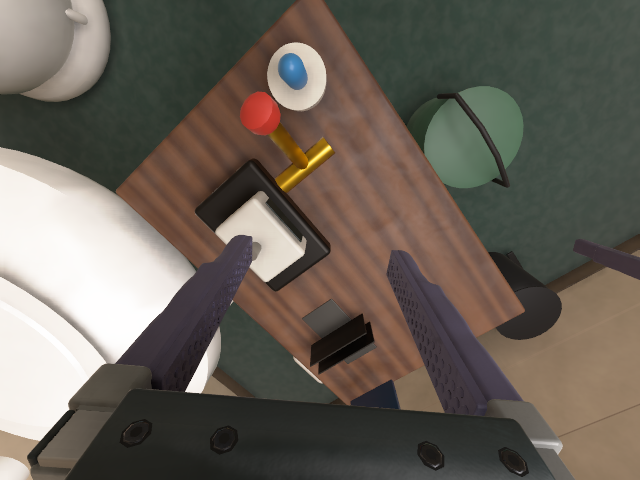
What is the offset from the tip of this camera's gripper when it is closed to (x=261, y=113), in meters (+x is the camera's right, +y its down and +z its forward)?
(-0.044, -0.103, 0.041)

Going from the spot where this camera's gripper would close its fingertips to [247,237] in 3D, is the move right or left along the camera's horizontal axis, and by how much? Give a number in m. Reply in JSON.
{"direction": "left", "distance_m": 0.042}

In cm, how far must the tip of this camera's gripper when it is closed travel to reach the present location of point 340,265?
31.0

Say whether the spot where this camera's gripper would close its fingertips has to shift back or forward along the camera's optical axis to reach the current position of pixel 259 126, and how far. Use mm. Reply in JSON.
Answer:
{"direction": "forward", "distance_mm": 44}

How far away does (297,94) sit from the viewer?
1.119ft

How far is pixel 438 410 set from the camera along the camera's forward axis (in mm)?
1338

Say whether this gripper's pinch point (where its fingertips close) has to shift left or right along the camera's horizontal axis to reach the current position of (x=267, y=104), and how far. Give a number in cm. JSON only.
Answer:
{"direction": "left", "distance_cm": 4.0}

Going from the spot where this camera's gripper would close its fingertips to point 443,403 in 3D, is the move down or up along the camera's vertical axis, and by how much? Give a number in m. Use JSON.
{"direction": "down", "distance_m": 0.042}

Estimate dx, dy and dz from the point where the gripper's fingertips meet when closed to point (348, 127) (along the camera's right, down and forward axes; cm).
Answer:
(3.9, -16.5, 22.3)

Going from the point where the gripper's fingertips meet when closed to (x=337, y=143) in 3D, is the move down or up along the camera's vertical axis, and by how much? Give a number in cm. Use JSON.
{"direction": "up", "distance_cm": 14.6}

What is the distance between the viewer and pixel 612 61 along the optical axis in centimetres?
107.2

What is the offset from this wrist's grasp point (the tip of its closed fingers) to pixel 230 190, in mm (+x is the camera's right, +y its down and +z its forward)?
(-125, -78, 225)

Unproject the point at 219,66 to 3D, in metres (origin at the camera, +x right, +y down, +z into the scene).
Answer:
(-0.393, -0.679, 1.104)

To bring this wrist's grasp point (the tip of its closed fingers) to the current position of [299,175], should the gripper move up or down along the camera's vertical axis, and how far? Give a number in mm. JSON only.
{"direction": "up", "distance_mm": 80}

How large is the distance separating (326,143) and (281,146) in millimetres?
60

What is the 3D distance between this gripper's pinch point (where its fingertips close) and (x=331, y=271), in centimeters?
31.4

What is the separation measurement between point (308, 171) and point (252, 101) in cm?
11.1

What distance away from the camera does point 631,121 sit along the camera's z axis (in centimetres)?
114.9

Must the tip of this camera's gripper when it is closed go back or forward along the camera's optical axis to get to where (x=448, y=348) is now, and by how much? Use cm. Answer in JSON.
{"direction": "back", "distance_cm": 7.5}
